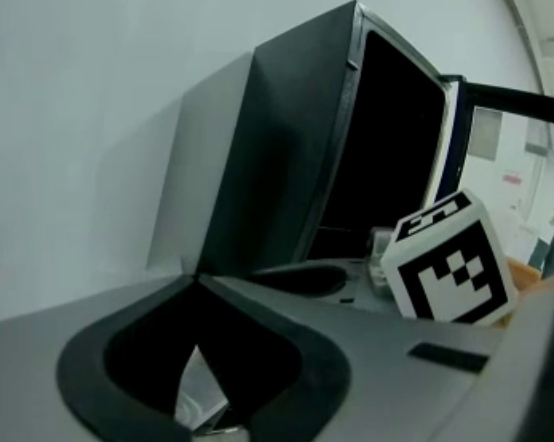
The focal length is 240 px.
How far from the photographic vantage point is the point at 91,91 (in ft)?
1.094

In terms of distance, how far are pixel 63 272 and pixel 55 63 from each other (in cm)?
50.4

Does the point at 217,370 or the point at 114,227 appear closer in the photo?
the point at 217,370

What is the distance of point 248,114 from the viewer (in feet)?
1.843

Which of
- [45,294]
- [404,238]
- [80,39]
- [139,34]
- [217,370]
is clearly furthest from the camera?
[45,294]

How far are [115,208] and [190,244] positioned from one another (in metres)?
0.272

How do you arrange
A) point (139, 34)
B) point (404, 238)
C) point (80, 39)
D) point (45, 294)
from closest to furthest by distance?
point (404, 238) → point (80, 39) → point (139, 34) → point (45, 294)

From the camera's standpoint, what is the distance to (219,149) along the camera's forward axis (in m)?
0.617

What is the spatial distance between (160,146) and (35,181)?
0.973 feet

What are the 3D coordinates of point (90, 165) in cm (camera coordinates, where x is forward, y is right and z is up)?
(39.5, -38.6, 10.3)

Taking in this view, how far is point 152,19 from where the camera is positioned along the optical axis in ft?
1.126

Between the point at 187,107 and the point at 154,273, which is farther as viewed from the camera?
the point at 154,273

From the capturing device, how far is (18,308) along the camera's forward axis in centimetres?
41.8

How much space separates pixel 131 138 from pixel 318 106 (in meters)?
0.382

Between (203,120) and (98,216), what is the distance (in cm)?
35.9

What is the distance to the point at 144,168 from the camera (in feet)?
1.543

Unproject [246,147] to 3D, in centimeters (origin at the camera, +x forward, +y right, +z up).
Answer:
(55.7, -6.6, 17.3)

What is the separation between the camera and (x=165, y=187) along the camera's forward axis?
58.1 cm

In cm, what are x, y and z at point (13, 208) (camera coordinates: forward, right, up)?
(32.6, -55.6, -1.1)

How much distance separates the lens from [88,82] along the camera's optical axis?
0.321m

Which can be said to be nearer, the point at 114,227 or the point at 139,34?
the point at 139,34

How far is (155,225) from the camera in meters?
0.613

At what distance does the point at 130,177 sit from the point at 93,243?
0.191 metres
